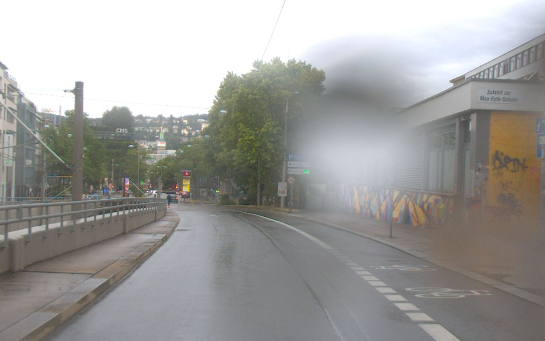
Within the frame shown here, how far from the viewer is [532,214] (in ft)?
66.1

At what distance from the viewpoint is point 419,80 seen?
20.2 metres

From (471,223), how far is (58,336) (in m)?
15.7

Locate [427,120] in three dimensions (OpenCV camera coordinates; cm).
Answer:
(604, -186, 2567)

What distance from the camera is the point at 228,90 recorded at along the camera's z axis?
232 ft

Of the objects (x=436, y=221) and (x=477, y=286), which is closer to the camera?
(x=477, y=286)

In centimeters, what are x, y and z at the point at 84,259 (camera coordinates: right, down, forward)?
(-363, 164, 1288)

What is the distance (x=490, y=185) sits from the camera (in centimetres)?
2022

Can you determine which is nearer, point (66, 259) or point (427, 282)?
point (427, 282)

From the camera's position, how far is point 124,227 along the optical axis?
1990 cm

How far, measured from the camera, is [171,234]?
75.1ft

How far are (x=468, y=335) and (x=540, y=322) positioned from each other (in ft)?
4.17

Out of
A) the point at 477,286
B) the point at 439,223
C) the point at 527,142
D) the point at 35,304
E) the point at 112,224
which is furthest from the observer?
the point at 439,223

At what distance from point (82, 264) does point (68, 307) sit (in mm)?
4343

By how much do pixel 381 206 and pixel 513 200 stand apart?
16624mm

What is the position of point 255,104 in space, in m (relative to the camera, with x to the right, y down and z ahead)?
(-1.55, -5.85, 62.25)

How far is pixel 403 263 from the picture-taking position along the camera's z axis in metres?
13.8

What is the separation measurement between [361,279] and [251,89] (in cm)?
4922

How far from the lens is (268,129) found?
184ft

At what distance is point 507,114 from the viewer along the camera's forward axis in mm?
20159

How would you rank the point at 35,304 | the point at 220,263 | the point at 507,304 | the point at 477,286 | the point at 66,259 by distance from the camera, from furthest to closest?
the point at 220,263, the point at 66,259, the point at 477,286, the point at 507,304, the point at 35,304

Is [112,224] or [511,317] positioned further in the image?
[112,224]

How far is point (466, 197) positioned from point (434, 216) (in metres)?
4.28
